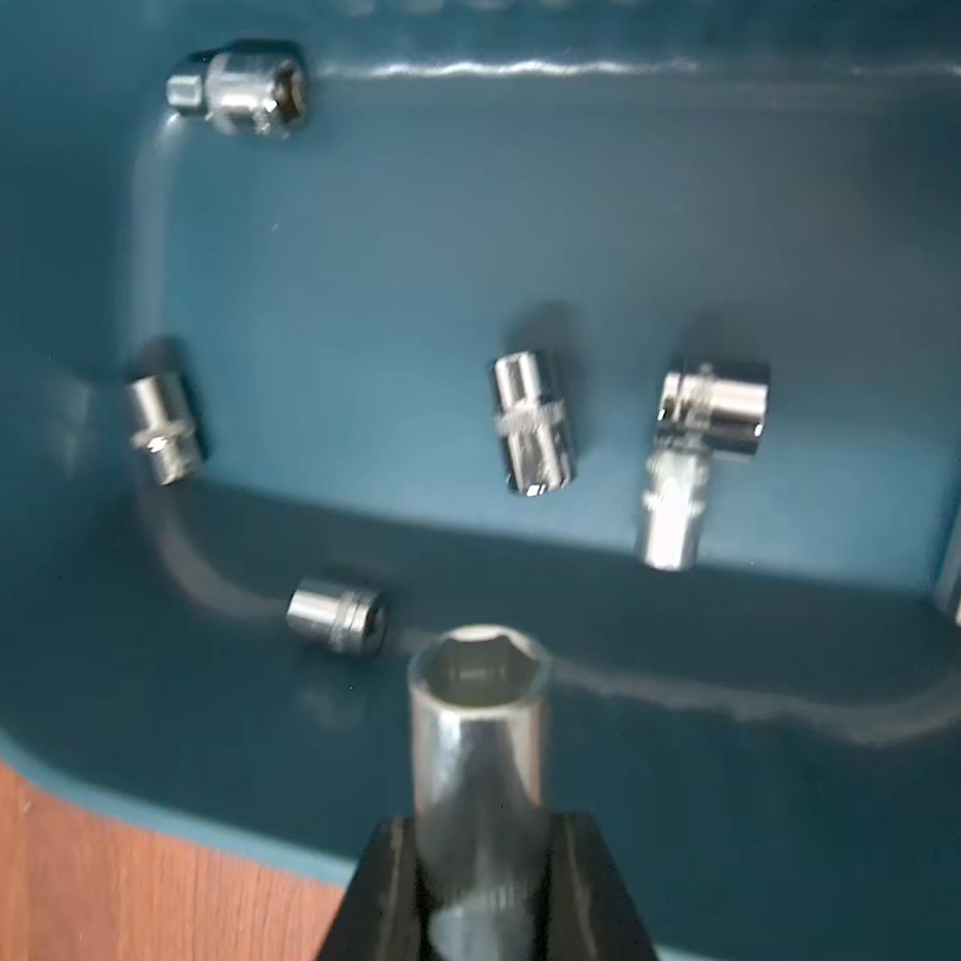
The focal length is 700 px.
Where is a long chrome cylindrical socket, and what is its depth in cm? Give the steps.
Location: (483, 670)
Opposite edges: (416, 839), (547, 839)
Span in pixels = 547 - 416 = 131 px
Physical span ≈ 1.5 cm
Distance from the camera = focal length × physical span / span in pixels = 700 × 1.5 / 131 = 8.0 cm
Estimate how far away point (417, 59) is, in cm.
15.9
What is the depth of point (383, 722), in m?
0.162
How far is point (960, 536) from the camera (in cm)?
14.6
